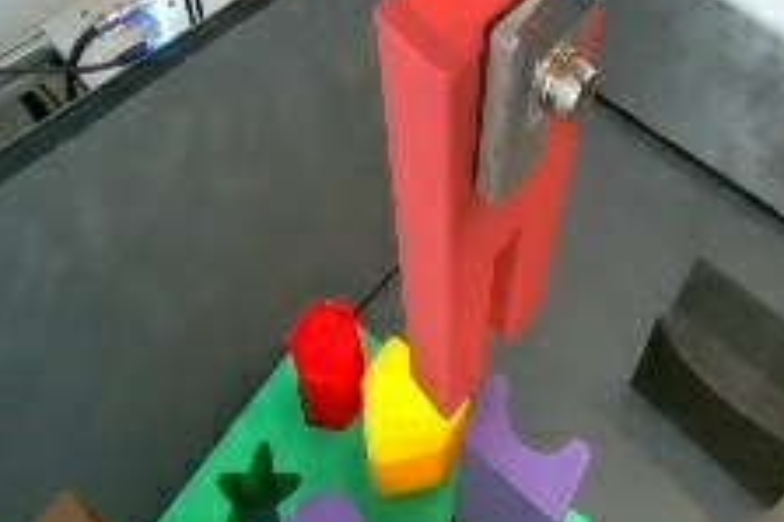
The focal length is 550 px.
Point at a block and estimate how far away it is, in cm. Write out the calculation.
Location: (512, 502)
Opposite edges: (460, 466), (567, 509)
Size in the image = sqrt((567 - 460)^2 + (509 - 466)^2) = 115 px
Real size ≈ 6.0 cm
Depth = focal length * real size / size in the image = 550 * 6.0 / 115 = 28.7 cm
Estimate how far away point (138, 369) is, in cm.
39.9
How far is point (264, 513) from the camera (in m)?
0.364
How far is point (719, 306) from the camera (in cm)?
47.5
